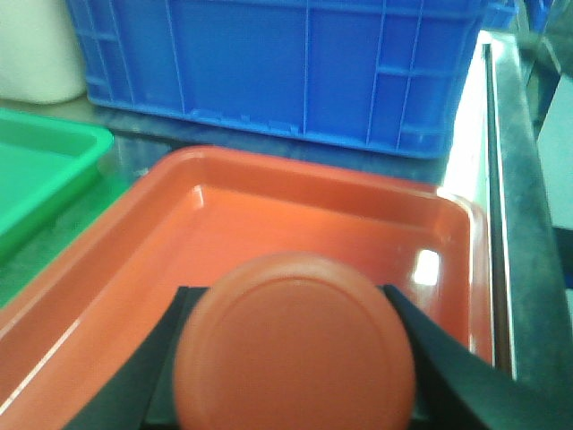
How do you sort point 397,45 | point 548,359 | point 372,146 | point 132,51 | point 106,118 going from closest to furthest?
point 548,359
point 397,45
point 372,146
point 132,51
point 106,118

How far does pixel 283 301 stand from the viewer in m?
0.077

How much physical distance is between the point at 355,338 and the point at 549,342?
216 mm

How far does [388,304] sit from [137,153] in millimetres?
403

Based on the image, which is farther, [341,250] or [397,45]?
[397,45]

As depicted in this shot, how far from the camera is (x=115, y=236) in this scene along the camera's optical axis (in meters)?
0.316

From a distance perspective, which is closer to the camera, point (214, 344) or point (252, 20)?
point (214, 344)

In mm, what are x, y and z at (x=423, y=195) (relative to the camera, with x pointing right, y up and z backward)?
(104, 4, -333)

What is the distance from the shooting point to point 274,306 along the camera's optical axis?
7.6 centimetres

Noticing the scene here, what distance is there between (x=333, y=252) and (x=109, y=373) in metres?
0.166

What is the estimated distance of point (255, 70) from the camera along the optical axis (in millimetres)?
434

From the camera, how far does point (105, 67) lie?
0.488m

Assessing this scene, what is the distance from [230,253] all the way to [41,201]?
0.489 feet

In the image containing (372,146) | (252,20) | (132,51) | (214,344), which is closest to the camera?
(214,344)

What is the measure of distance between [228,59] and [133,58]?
112 mm

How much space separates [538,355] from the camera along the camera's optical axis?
0.237m

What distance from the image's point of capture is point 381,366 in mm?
78

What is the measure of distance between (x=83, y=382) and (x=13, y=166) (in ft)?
0.867

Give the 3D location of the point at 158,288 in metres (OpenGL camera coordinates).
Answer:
(-0.086, -0.060, -0.303)

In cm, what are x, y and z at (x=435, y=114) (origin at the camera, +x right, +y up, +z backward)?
(13.6, 7.9, -40.0)

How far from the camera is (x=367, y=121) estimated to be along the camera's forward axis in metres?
0.425

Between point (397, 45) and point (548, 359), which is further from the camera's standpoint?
point (397, 45)

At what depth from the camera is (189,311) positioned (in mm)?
103
